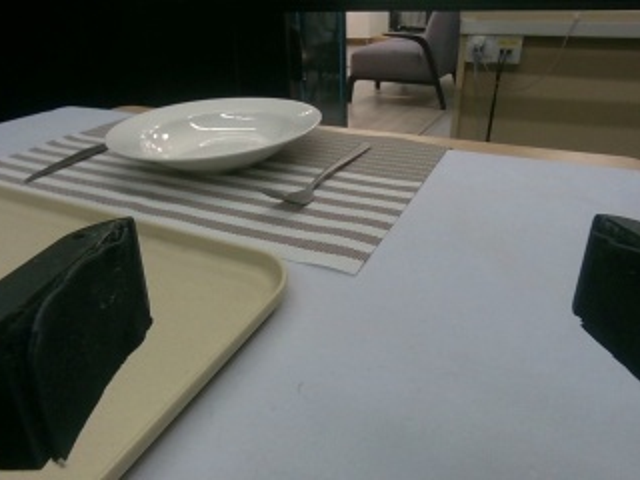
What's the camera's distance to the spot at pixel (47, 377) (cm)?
approx. 6 centimeters
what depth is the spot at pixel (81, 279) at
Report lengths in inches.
approx. 3 inches
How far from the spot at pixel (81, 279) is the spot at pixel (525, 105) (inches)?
approx. 62 inches
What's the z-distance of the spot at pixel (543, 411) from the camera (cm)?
approx. 17 centimeters
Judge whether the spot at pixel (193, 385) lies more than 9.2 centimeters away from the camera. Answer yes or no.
yes
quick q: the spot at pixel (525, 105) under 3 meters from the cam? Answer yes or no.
yes
